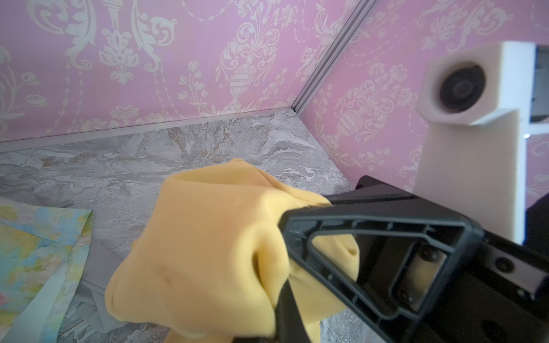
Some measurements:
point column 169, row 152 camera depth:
17.3 in
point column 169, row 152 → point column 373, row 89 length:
24.4 in
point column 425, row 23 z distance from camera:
19.4 in
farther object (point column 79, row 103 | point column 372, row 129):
point column 372, row 129
